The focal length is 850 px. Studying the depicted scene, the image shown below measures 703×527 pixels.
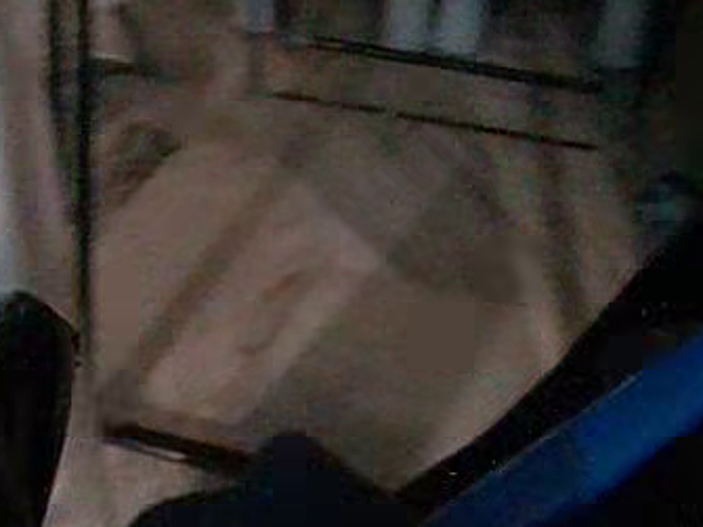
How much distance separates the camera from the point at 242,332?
3.042 feet

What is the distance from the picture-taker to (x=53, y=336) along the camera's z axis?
9.8 centimetres

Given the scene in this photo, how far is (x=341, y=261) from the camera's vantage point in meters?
1.01

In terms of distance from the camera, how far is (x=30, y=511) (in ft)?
0.23

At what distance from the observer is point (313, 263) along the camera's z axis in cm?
100.9

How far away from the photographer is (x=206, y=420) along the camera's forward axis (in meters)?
0.84

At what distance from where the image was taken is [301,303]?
3.158ft
